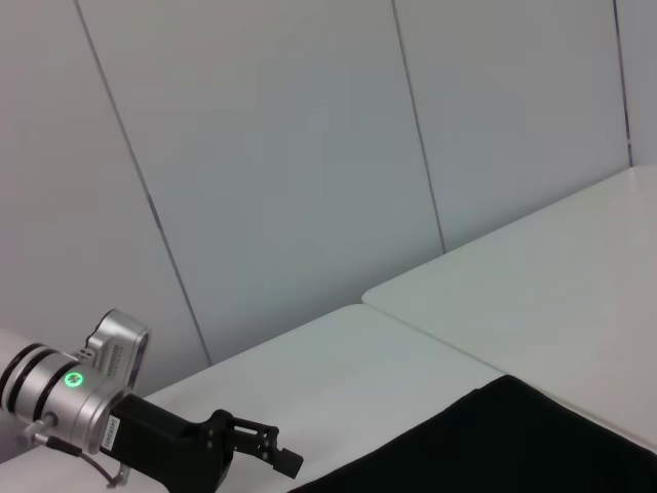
Operator: Which of the spot at pixel <564, 282> or the spot at pixel <544, 38> is the shorter distance from the camera? Reply in plain English.
Robot: The spot at pixel <564, 282> is closer.
Operator: How far is the spot at pixel <506, 84> to the pale panelled wall at <288, 154>? Reply in plain English.
Robot: My estimate is 34.6 centimeters.
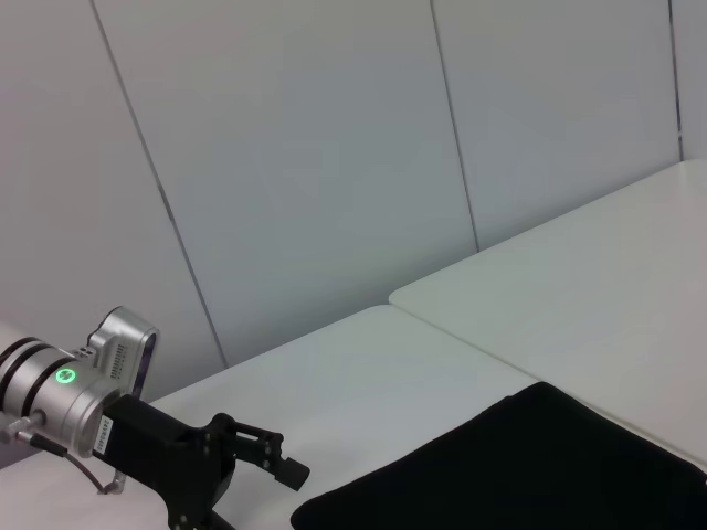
Operator: Which of the spot at pixel <16, 494> or the spot at pixel <518, 245> is the shorter distance from the camera? Reply in plain English.
Robot: The spot at pixel <16, 494> is closer.
Operator: How far is the pale panelled wall at <310, 166> to the spot at pixel <250, 168>? Reply in plain English.
Robot: My estimate is 7.6 centimeters.
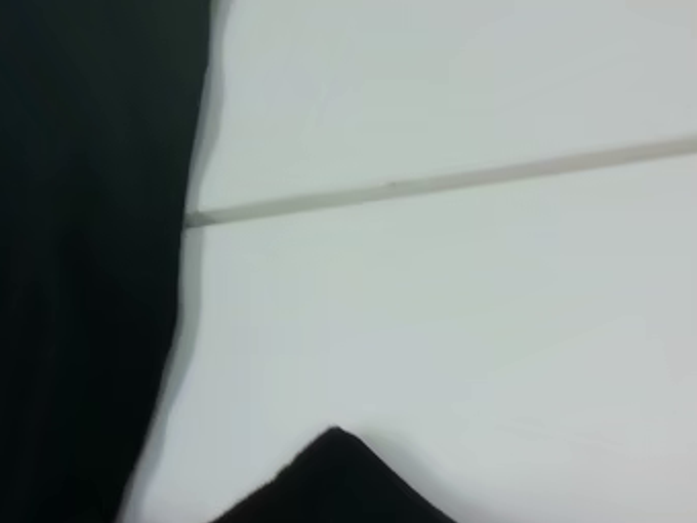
Operator: Which of the spot at pixel <568, 308> or the spot at pixel <390, 76> is the shorter distance from the camera? Reply in plain English.
Robot: The spot at pixel <568, 308> is closer.
Operator: How far is the spot at pixel <306, 450> to the spot at pixel <575, 308>? Reply in plain English.
Robot: My estimate is 6.9 centimeters.
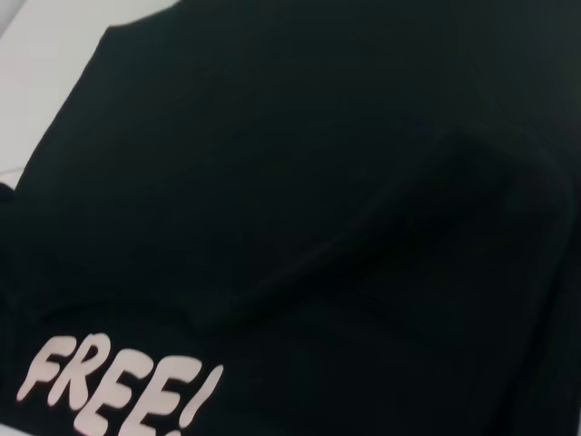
Operator: Which of the spot at pixel <148, 232> or the spot at pixel <46, 190> is the shorter distance from the camera? Reply in plain English.
Robot: The spot at pixel <148, 232> is closer.
Operator: How far is the spot at pixel <148, 232> to the spot at pixel <415, 130>? Reply in plain English.
Robot: My estimate is 20.5 centimeters.
